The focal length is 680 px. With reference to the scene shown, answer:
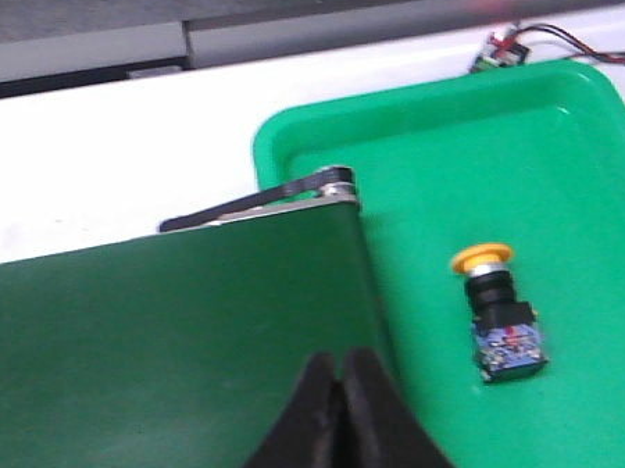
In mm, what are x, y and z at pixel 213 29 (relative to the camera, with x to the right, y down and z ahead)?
(-75, -155, 522)

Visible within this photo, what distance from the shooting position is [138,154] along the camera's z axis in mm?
500

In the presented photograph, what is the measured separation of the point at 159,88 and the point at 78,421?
0.286 meters

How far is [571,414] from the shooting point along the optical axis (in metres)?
0.390

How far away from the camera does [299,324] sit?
1.154ft

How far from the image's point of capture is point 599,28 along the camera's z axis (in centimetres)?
56.0

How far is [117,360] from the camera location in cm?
34.4

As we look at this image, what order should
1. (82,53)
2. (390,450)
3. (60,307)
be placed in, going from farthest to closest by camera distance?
1. (82,53)
2. (60,307)
3. (390,450)

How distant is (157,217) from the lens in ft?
1.545

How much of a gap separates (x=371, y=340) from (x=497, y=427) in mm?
102

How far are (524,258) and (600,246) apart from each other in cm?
5.2

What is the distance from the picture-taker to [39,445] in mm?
324

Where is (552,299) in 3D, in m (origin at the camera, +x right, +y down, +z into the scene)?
(0.151, 0.041, 0.429)

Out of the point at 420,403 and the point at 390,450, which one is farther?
the point at 420,403

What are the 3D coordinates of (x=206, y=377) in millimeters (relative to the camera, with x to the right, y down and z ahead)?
(-52, 70, 339)

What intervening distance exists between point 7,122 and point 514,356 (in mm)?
392

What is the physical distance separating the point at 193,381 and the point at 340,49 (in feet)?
1.064

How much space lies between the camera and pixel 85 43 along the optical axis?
50.5cm

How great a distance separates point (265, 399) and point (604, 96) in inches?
12.85

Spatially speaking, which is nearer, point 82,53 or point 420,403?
point 420,403

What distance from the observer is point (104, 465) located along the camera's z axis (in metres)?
0.319

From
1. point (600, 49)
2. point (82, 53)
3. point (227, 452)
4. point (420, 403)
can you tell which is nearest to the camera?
point (227, 452)

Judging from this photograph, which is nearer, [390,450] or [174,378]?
[390,450]
